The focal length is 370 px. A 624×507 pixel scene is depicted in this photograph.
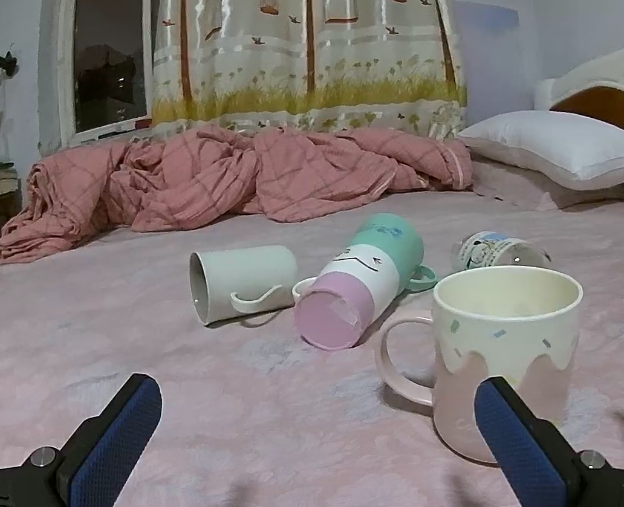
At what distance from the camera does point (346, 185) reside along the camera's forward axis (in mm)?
1073

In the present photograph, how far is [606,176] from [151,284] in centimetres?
105.8

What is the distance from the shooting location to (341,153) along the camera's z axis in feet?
3.71

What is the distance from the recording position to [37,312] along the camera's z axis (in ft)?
1.46

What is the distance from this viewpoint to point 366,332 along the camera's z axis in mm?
350

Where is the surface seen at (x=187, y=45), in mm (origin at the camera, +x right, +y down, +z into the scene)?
(-483, -812, 1224)

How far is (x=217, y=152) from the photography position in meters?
1.08

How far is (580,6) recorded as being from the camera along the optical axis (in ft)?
3.10

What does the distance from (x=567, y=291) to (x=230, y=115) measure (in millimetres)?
1312

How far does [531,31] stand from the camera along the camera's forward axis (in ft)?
4.17

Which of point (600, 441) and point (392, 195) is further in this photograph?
point (392, 195)

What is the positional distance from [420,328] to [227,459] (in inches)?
8.81

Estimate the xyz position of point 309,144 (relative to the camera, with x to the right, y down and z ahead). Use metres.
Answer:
(-0.007, -0.346, 1.148)

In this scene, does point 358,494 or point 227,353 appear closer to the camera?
point 358,494

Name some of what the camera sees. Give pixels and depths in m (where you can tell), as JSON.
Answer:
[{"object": "pink floral bedsheet", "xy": [257, 471], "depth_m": 0.180}, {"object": "white pillow", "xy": [559, 148], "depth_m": 0.767}, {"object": "white mug", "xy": [245, 281], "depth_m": 0.384}, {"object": "crumpled pink quilt", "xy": [227, 181], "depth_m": 1.028}, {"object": "clear glass cup", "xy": [499, 251]}]

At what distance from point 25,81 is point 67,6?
46.7cm

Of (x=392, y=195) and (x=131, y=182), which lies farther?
(x=392, y=195)

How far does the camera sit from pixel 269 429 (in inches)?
8.60
